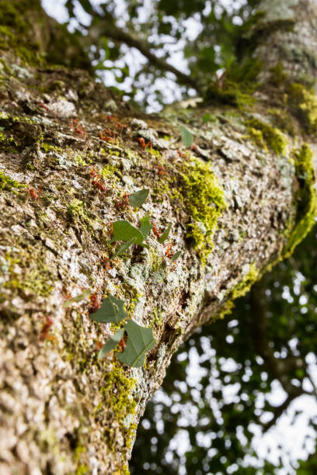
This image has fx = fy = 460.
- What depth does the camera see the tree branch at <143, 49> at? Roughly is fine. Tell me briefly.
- Roughly 7 feet from the viewpoint.
